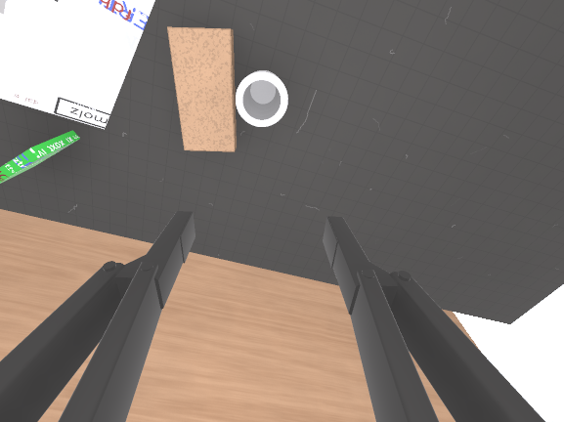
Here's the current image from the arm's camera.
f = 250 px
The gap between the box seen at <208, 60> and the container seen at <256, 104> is 0.007 m.
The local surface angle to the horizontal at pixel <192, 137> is 0 deg.
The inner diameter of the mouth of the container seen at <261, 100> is 0.022 m.
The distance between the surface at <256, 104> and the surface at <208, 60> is 0.042 m.
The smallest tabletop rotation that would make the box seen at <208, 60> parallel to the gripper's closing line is 89 deg.
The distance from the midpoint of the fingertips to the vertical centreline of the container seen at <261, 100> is 0.066 m.
